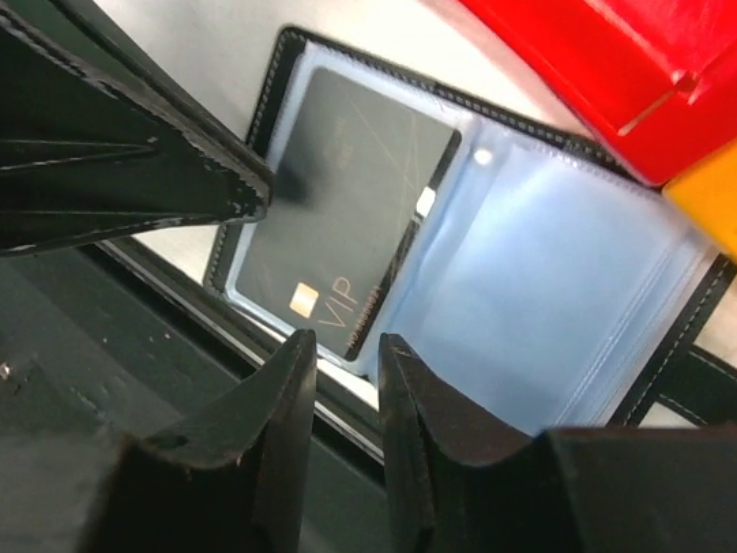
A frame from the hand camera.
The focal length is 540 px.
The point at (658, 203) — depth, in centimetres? 14.8 centimetres, roughly.
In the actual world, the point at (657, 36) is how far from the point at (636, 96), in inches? My estimate is 0.5 inches.
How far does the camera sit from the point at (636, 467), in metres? That's 0.033 metres.
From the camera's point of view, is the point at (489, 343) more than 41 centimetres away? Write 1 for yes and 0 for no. 0
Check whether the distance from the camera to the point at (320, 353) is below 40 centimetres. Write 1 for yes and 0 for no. 1
